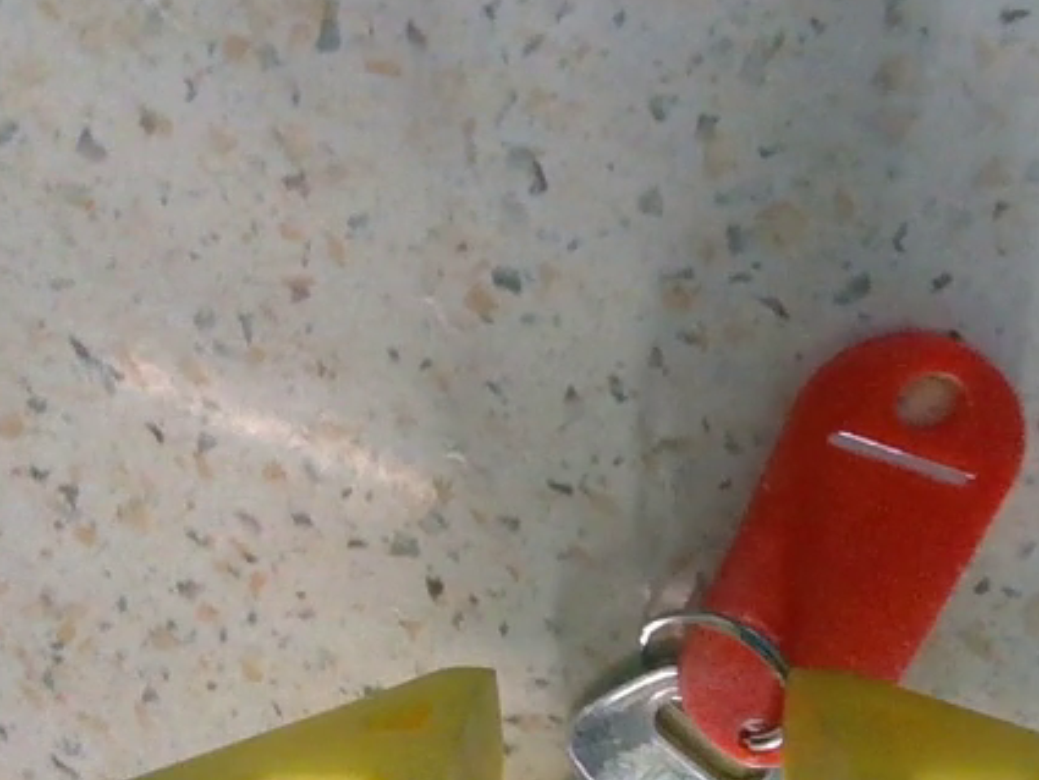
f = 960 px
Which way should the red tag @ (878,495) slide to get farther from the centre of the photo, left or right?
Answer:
right
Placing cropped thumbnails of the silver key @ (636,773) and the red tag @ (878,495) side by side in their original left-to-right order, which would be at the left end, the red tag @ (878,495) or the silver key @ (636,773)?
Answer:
the silver key
